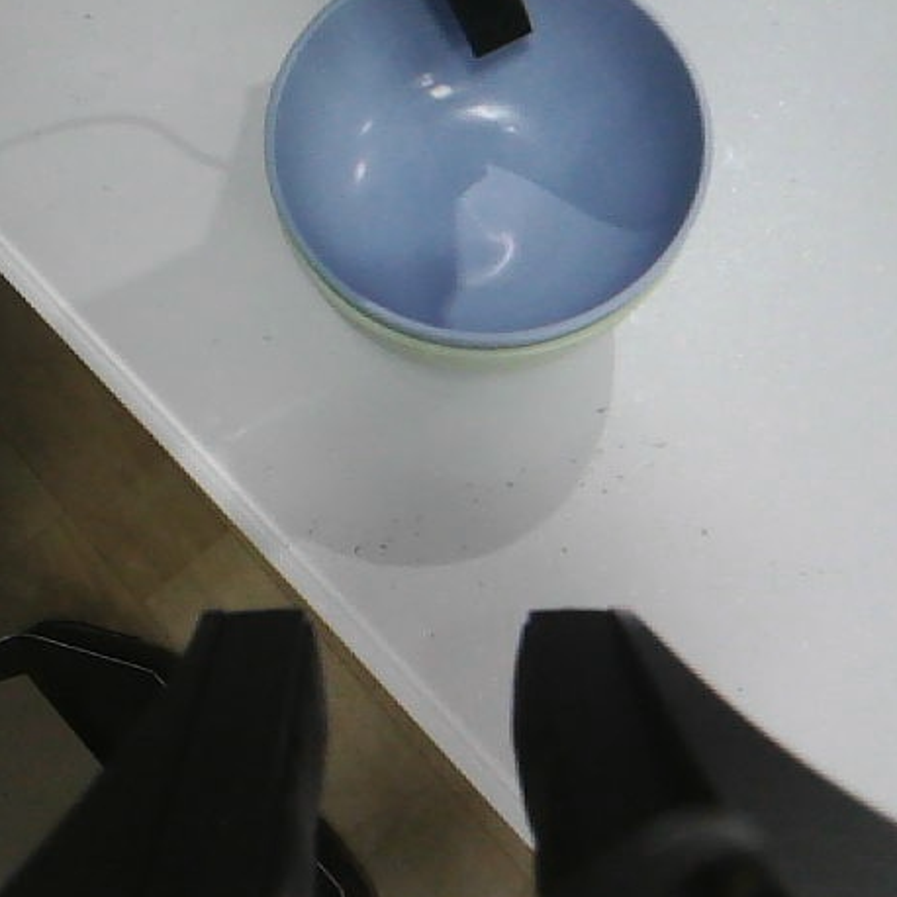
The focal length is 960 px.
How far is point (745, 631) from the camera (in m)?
0.31
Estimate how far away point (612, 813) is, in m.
0.08
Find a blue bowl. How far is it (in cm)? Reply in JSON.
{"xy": [488, 202], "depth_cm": 35.3}
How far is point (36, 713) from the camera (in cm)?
89.2
